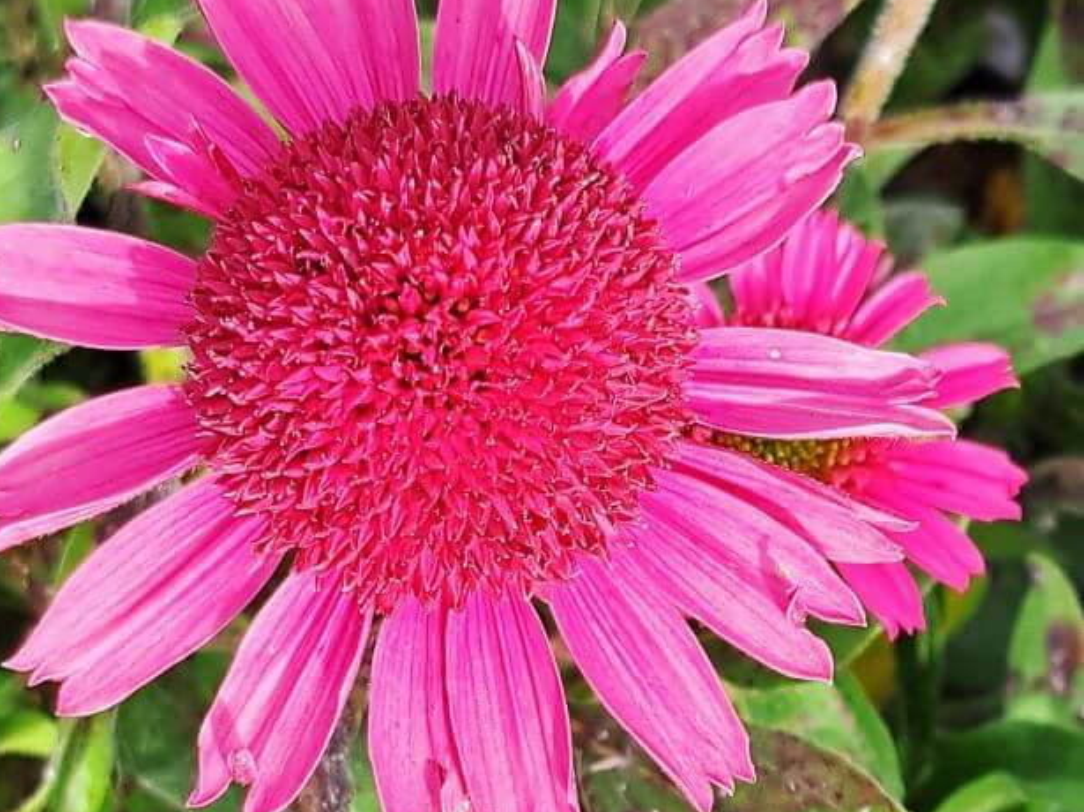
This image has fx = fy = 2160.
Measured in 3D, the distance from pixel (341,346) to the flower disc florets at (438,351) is 0.8 centimetres.
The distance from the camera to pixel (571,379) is 17.7 centimetres.
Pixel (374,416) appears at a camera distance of 17.3 centimetres.
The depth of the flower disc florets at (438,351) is 17.3 centimetres.
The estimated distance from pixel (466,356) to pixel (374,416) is 0.9 centimetres.
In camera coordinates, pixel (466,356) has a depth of 17.4 centimetres.
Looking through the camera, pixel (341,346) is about 17.3 centimetres away.
